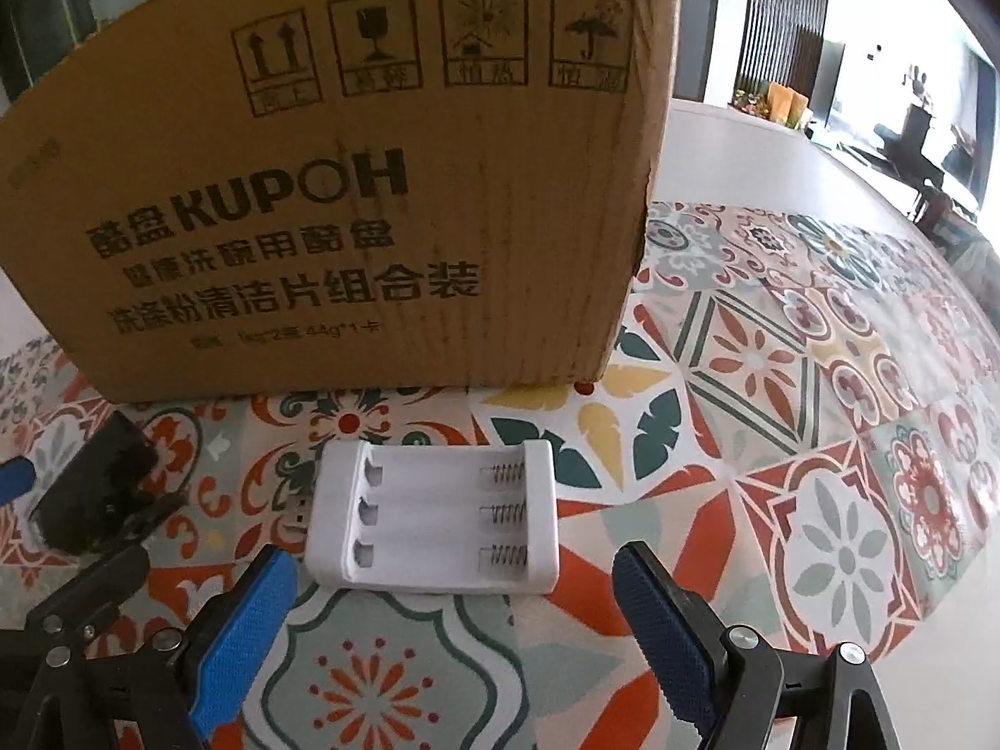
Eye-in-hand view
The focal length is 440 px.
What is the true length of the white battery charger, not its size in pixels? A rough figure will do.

74 millimetres or so.

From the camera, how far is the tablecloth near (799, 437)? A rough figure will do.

It's 145 millimetres away.

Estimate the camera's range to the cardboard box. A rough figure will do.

Somewhere near 100 millimetres.

